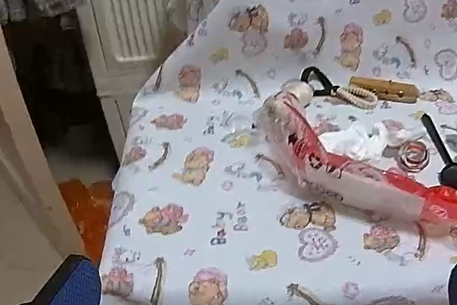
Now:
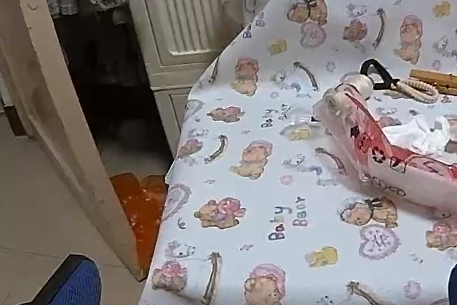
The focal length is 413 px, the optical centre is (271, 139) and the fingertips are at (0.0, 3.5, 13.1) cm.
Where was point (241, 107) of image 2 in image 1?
[184, 115]
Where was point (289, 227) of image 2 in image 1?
[230, 232]
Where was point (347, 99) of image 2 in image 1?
[285, 107]
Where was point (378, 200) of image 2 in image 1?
[317, 204]
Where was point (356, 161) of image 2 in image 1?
[294, 167]
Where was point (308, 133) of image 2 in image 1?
[248, 140]
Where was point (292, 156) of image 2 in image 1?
[233, 162]
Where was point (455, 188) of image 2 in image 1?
[390, 192]
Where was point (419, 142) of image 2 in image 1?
[356, 147]
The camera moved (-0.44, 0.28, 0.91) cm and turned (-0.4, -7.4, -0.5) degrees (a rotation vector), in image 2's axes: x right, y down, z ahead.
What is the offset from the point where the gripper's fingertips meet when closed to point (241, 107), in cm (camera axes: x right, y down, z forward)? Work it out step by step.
In image 1: (184, 115)
Lens distortion: small
Without the rotation = (184, 115) rotated by (0.4, 7.4, 0.5) degrees = (239, 112)
Shift in y = 112 − 107 = 5 px, too small to triangulate
Estimated depth ≈ 38.8 cm
Right of the camera = (x − centre x) × depth / focal length = (241 − 271) × 38.8 / 413 = -2.8 cm
Down from the camera = (y − centre y) × depth / focal length = (107 − 139) × 38.8 / 413 = -3.0 cm
Offset = (right, down, depth) − fingertips = (-2.8, -3.0, 38.8) − (0.0, 3.5, 13.1) = (-2.8, -6.5, 25.7) cm
Between the fingers? no
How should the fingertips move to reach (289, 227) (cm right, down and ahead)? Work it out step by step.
In image 1: (230, 232)
Lens distortion: small
Without the rotation = (230, 232) rotated by (0.4, 7.4, 0.5) degrees = (283, 228)
Shift in x = 283 − 289 = -6 px, too small to triangulate
Estimated depth ≈ 25.5 cm
Right of the camera = (x − centre x) × depth / focal length = (289 − 271) × 25.5 / 413 = 1.1 cm
Down from the camera = (y − centre y) × depth / focal length = (227 − 139) × 25.5 / 413 = 5.4 cm
Offset = (right, down, depth) − fingertips = (1.1, 5.4, 25.5) − (0.0, 3.5, 13.1) = (1.1, 1.9, 12.4) cm
Between the fingers? no
